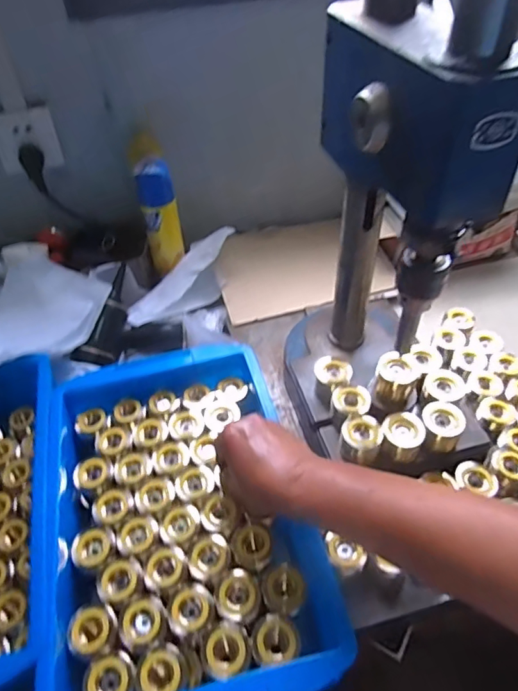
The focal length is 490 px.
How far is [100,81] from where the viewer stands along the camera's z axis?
65.2 cm

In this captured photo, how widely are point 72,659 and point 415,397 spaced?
1.352 ft

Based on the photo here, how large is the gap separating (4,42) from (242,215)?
414 millimetres

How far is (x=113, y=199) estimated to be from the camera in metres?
0.742

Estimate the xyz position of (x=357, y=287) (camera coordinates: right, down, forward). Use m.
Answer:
(0.114, -0.068, 0.573)

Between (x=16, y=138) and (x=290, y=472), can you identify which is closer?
(x=290, y=472)

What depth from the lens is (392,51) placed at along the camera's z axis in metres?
0.328

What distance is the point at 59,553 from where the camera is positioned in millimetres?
440

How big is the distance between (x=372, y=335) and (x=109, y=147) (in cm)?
46.8

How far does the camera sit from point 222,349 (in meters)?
0.596

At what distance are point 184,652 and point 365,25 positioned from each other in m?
0.529

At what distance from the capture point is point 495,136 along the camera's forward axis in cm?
30.4

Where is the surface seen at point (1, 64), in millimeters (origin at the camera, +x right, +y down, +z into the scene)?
(-334, -364, 601)

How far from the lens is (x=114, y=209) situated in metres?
0.748

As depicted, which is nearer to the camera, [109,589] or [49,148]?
[109,589]

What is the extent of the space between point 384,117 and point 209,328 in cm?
41.8

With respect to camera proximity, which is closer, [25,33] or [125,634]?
[125,634]

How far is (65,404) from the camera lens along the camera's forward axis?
55.8 cm

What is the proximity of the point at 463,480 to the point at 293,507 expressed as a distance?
0.780 ft

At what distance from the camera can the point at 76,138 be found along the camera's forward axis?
68.5 cm

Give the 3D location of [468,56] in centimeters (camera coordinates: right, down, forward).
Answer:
(12.2, -16.9, 28.5)

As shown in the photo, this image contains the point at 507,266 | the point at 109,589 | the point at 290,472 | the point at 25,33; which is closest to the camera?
the point at 290,472

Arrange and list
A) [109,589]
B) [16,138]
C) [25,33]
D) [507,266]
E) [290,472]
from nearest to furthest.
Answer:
[290,472] < [109,589] < [25,33] < [16,138] < [507,266]
